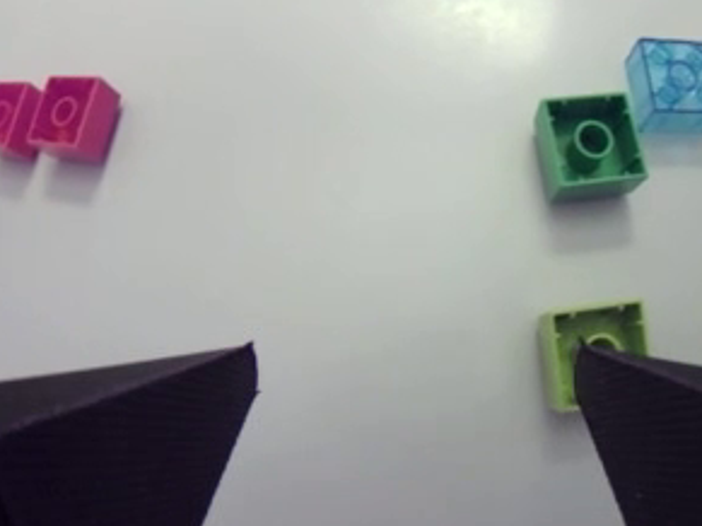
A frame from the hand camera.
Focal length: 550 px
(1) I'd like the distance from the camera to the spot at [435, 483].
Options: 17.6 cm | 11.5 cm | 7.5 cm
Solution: 17.6 cm
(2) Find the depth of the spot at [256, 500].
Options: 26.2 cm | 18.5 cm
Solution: 18.5 cm
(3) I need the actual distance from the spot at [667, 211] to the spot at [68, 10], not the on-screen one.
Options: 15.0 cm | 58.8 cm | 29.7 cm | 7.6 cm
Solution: 29.7 cm
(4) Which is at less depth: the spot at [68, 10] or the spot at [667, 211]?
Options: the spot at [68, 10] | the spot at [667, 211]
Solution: the spot at [667, 211]
